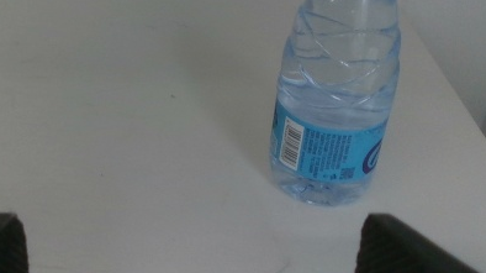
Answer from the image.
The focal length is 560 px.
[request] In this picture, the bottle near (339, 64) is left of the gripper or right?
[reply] Going by the photo, right.
